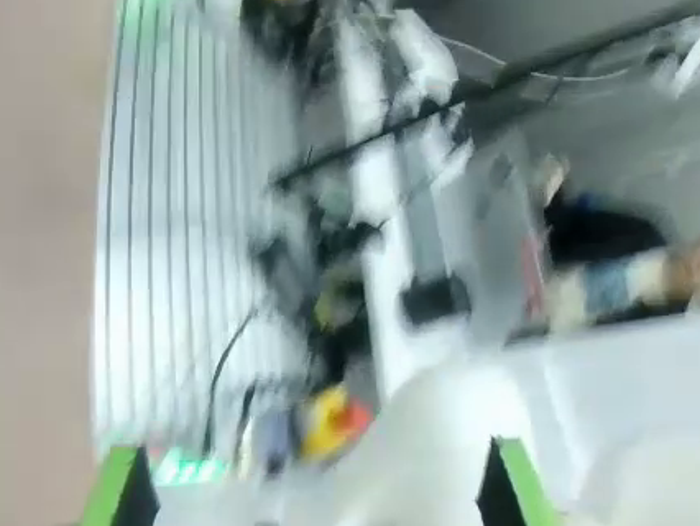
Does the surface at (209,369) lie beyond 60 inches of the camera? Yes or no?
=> no
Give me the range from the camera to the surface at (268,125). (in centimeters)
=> Estimated at 94.5 centimeters.
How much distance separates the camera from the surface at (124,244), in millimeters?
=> Maybe 634 millimeters.
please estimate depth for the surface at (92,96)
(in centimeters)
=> Its depth is about 46.7 centimeters.
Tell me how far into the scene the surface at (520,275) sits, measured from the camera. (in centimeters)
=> Roughly 105.9 centimeters.
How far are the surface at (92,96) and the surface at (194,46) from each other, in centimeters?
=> About 39.9 centimeters.
